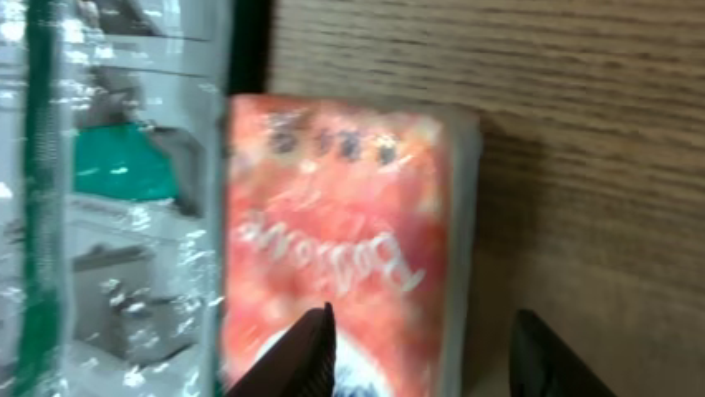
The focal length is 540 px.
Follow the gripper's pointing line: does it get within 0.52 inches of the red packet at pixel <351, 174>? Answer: No
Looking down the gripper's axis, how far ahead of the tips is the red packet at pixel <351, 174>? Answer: 0.023 meters more.
